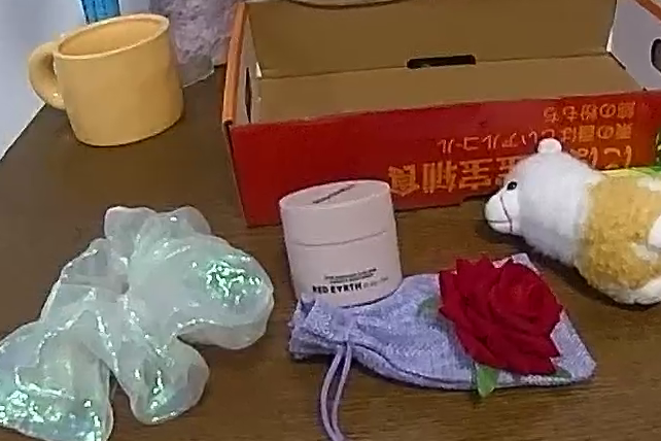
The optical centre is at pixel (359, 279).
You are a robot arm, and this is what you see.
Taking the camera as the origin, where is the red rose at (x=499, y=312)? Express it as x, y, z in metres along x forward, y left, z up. (0.322, -0.066, -0.018)
